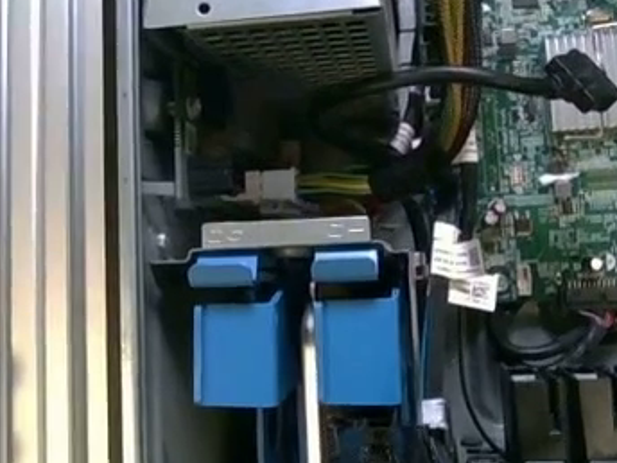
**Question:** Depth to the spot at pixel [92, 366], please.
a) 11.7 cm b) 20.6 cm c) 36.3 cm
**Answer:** c) 36.3 cm

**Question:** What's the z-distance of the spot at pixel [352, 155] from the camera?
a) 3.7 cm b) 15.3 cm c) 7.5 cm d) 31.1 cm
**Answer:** d) 31.1 cm

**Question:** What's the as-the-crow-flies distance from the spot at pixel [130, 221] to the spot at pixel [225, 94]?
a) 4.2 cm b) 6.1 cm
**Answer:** b) 6.1 cm

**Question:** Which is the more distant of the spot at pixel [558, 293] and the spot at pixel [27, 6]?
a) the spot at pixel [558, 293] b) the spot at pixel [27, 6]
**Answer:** b) the spot at pixel [27, 6]

